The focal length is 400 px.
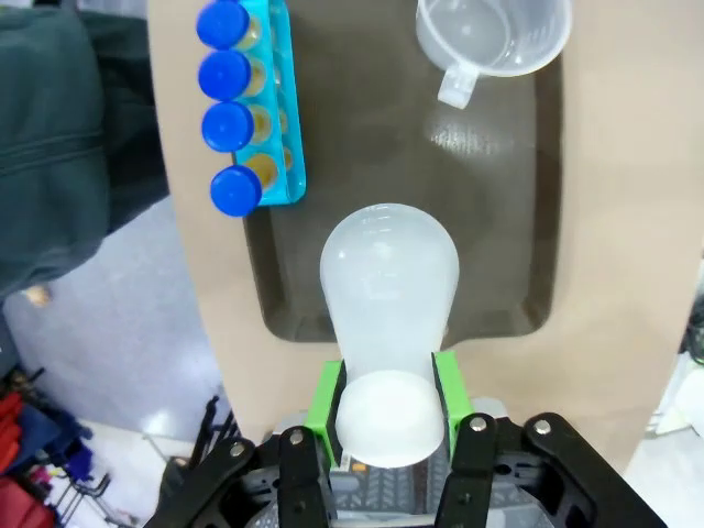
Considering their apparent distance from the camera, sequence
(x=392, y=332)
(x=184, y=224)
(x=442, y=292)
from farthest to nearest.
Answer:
(x=184, y=224) → (x=442, y=292) → (x=392, y=332)

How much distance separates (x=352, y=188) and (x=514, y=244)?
6.41 inches

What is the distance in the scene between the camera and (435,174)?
1.130ft

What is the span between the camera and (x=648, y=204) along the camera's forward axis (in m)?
0.331

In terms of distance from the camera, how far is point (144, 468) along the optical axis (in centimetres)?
216.9

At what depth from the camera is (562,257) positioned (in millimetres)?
366

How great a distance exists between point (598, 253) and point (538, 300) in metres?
0.085

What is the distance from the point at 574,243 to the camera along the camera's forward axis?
1.178 ft

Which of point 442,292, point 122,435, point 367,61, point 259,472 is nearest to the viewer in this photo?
point 259,472

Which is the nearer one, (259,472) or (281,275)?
(259,472)

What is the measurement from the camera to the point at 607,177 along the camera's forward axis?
328 millimetres

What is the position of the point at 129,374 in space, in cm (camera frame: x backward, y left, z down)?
(-179.6, 116.8, 53.9)

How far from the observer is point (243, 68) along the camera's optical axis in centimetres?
22.0

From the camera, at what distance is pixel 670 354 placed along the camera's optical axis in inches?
15.73

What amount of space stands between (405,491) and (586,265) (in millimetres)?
314

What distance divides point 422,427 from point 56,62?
1.377ft

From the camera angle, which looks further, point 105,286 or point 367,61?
point 105,286

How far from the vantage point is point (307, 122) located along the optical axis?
13.24 inches

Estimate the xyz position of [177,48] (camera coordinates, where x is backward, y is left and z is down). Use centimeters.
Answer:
(-32.0, 17.2, -21.5)

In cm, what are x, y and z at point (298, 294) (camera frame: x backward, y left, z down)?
(-41.0, 5.8, 2.4)

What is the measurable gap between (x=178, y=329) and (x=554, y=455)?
1.749 m

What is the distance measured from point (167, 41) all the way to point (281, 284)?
0.277m

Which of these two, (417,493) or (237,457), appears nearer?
(237,457)
